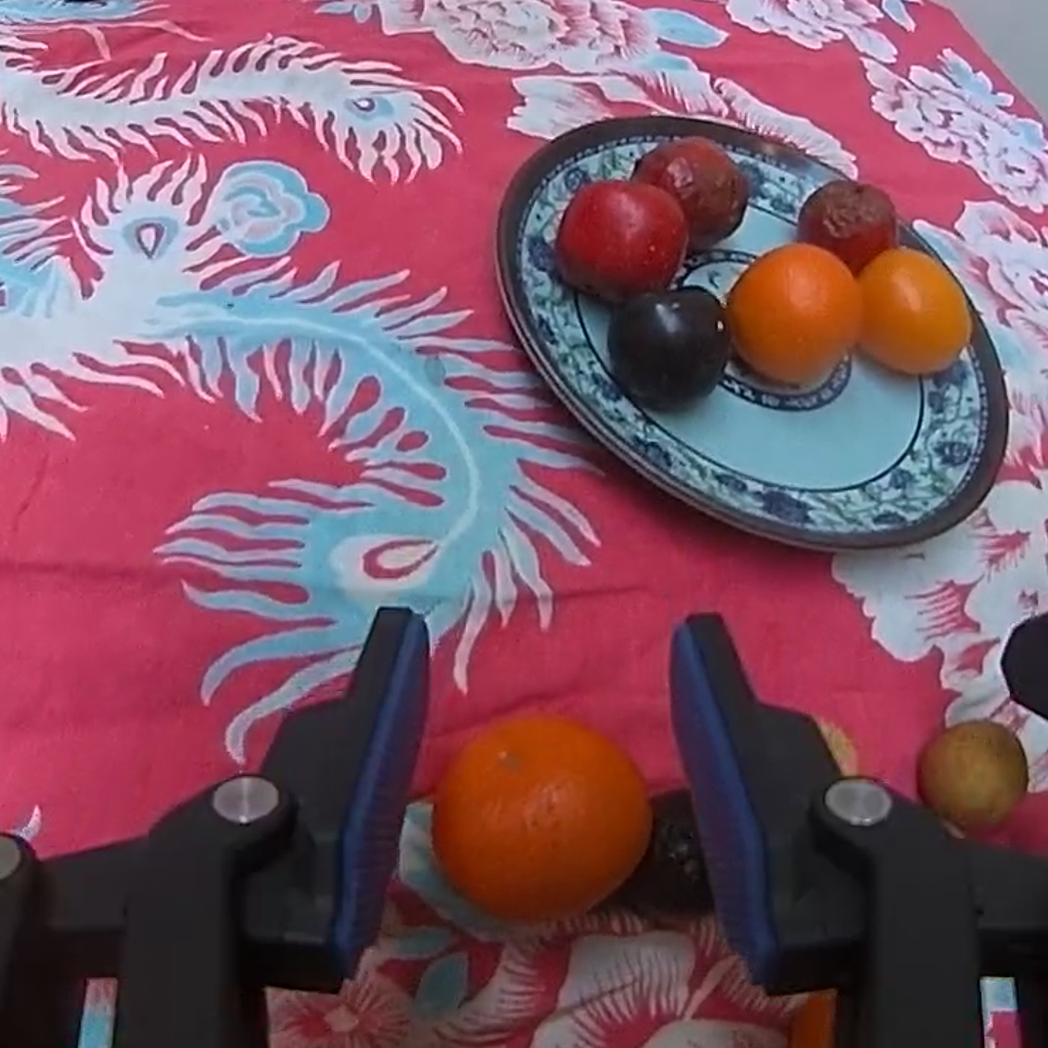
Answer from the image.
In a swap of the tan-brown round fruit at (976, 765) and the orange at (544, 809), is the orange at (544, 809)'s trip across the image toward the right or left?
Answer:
right
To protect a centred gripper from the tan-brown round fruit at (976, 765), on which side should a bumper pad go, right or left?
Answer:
right
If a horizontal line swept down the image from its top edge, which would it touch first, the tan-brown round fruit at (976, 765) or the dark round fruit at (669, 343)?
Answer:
the dark round fruit
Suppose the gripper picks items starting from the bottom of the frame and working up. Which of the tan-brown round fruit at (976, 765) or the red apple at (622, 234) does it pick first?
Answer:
the tan-brown round fruit
